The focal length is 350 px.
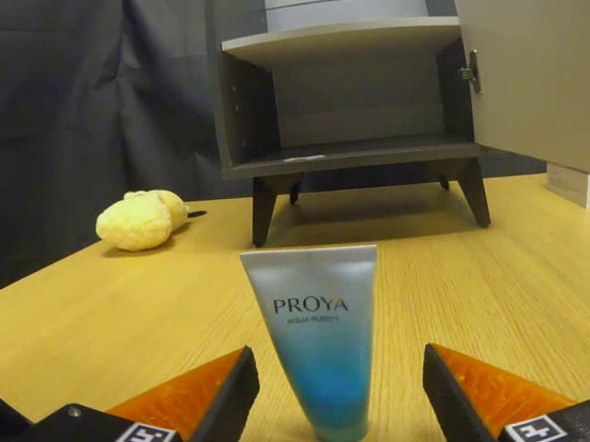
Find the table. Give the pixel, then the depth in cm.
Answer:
[559, 309], 21.5 cm

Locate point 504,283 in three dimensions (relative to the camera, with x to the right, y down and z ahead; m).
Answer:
(0.194, 0.070, 0.282)

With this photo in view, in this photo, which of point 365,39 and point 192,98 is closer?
point 365,39

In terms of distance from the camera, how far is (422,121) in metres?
0.599

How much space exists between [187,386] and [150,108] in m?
1.088

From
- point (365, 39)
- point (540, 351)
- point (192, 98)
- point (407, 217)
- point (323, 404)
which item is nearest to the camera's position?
point (323, 404)

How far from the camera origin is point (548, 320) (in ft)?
0.685

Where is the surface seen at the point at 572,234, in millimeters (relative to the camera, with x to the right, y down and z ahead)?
(347, 25, 343)

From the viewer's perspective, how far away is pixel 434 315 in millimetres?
263

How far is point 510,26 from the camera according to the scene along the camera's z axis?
0.720 ft

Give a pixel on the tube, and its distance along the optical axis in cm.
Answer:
(319,338), 12.0 cm

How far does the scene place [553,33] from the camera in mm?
162

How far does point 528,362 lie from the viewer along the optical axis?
17.5cm

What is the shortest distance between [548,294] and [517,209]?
28.3 cm

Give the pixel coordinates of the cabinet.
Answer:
(334, 20)

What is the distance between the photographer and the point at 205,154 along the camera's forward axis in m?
1.008

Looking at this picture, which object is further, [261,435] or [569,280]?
[569,280]

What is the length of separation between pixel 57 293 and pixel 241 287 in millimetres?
276

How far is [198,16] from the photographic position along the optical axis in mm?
952

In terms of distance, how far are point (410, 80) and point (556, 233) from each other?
1.353ft
